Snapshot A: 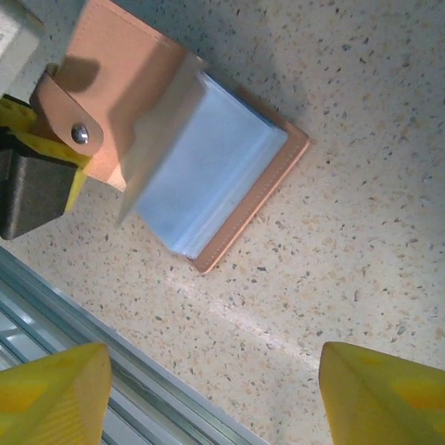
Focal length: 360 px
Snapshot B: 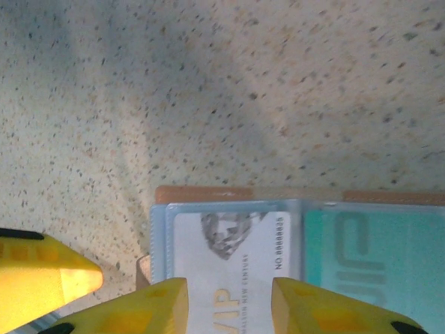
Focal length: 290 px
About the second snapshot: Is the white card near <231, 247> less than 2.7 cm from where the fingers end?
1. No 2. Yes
1

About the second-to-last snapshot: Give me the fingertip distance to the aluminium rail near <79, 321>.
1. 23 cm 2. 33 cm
1

